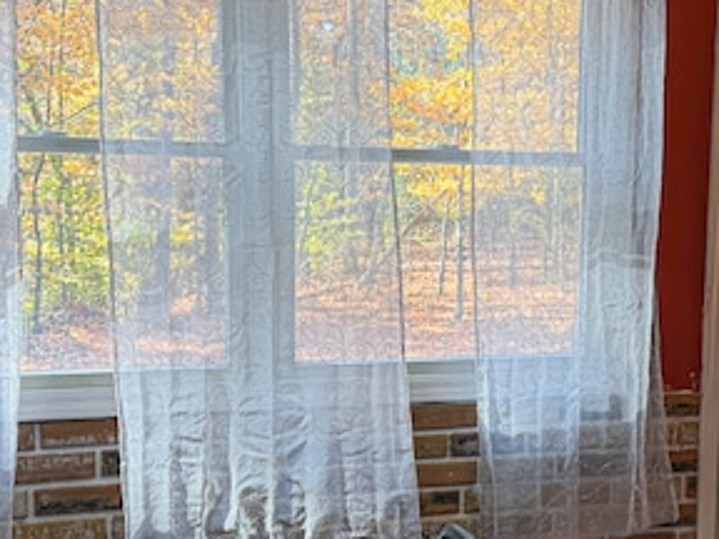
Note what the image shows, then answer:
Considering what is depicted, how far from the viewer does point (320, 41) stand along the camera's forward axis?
2.63 m

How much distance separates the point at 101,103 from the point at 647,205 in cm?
136

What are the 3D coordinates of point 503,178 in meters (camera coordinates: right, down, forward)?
(0.35, -0.22, 2.79)

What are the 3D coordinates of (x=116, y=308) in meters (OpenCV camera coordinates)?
(-0.54, 0.09, 2.57)

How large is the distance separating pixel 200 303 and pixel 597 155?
105cm

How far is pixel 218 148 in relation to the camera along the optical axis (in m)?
2.60

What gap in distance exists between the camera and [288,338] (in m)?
2.65

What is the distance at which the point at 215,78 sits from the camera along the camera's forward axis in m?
2.60

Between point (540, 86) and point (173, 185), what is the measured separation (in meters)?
0.92

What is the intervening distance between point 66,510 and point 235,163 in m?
0.90

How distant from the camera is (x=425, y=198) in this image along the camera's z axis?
2804 mm

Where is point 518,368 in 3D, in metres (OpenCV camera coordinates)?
(0.40, 0.25, 2.83)

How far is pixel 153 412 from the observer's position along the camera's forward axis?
260 centimetres

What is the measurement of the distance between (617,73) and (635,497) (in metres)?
1.10

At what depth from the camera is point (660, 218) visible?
119 inches

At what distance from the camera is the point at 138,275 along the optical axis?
257 cm

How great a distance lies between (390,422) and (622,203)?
32.1 inches

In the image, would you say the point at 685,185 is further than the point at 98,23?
Yes

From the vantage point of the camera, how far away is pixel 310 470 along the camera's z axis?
268 cm
